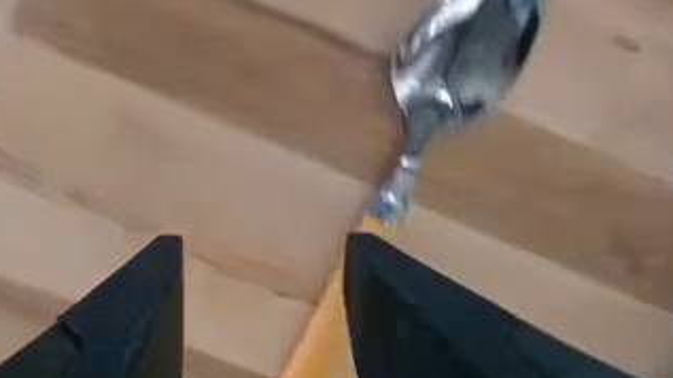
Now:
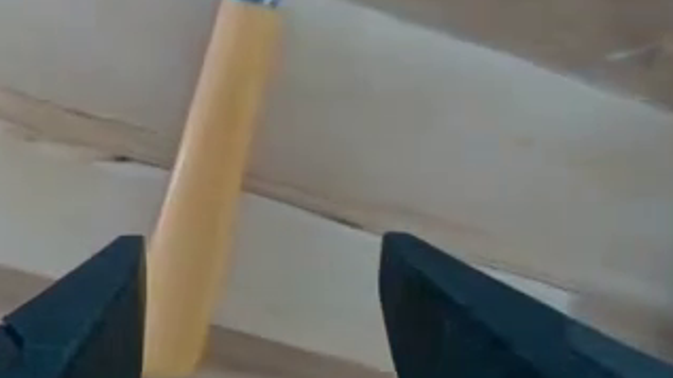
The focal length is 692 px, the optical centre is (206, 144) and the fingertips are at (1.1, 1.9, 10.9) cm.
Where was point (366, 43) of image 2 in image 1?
[448, 241]
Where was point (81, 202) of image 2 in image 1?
[259, 320]
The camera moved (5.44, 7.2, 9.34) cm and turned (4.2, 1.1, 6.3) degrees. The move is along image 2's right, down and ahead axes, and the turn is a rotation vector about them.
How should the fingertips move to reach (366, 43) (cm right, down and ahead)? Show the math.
Same point in image 1: (448, 241)
Lens distortion: small
With the camera's turn undone = (448, 241) rotated by (-4.2, -1.1, -6.3) degrees = (448, 266)
Shift in y = 266 − 43 = 223 px
Pixels from centre = 266 − 144 = 122 px
Depth = (focal length × move down − pixels from centre × move ahead) ÷ shift = (692 × 7.2 − 122 × 9.34) ÷ 223 = (4982.4 − 1139.48) ÷ 223 = 3842.92 ÷ 223 = 17.2 cm
Right of the camera = (x − centre x) × depth ÷ focal length = (366 − 206) × 17.2 ÷ 692 = 4.0 cm
Down from the camera = (y − centre y) × depth ÷ focal length = (43 − 144) × 17.2 ÷ 692 = -2.5 cm
Offset = (right, down, depth) − fingertips = (4.0, -2.5, 17.2) − (1.1, 1.9, 10.9) = (2.9, -4.4, 6.3) cm
If I closed now, would that point be between the fingertips? no
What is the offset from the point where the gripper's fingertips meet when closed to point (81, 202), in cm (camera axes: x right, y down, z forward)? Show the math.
Same point in image 1: (259, 320)
Lens distortion: small
With the camera's turn undone = (259, 320) rotated by (-4.2, -1.1, -6.3) degrees = (269, 368)
Shift in x = 269 − 81 = 188 px
Pixels from centre = 269 − 206 = 63 px
Depth = (focal length × move right − pixels from centre × move ahead) ÷ shift = (692 × 5.44 − 63 × 9.34) ÷ 188 = (3764.48 − 588.42) ÷ 188 = 3176.06 ÷ 188 = 16.9 cm
Right of the camera = (x − centre x) × depth ÷ focal length = (81 − 206) × 16.9 ÷ 692 = -3.1 cm
Down from the camera = (y − centre y) × depth ÷ focal length = (202 − 144) × 16.9 ÷ 692 = 1.4 cm
Offset = (right, down, depth) − fingertips = (-3.1, 1.4, 16.9) − (1.1, 1.9, 10.9) = (-4.2, -0.5, 6.0) cm
If I closed now, would that point be between the fingertips? no
